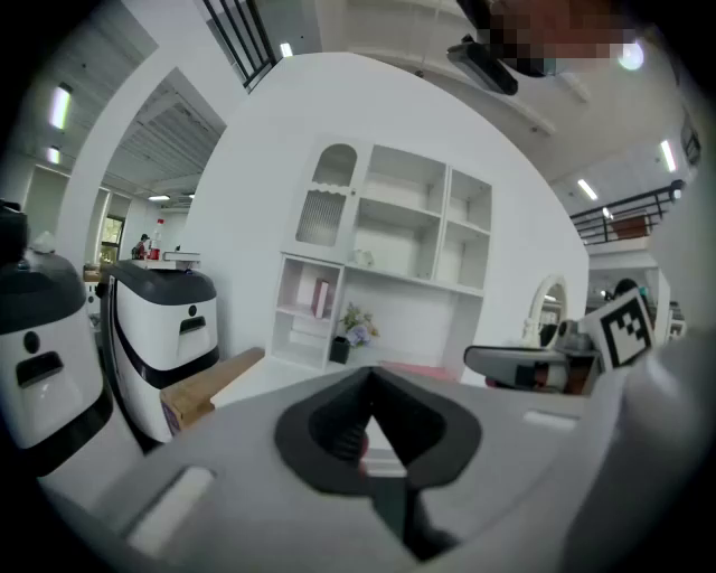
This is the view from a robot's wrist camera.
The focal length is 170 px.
The point at (247, 364) is less than 30 centimetres from camera, true? -> No
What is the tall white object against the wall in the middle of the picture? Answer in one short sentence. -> It is a white shelving unit with a small cabinet door.
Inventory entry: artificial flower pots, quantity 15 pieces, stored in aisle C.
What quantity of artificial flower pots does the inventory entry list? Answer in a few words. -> 15 pieces
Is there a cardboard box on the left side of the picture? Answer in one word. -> Yes
Which of the point at (385, 206) and the point at (302, 283) is at the greater distance from the camera? -> The point at (302, 283)
Estimate how far from the lens the point at (412, 285) is. Answer in cm. -> 95.7 centimetres
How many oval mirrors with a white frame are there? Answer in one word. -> One
Where along the depth axis is the dark red book at pixel (321, 297), counting from the camera in cm? -> 69.5 centimetres
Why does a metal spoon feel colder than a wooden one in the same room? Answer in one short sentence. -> Metal conducts heat away from your hand faster than wood does.
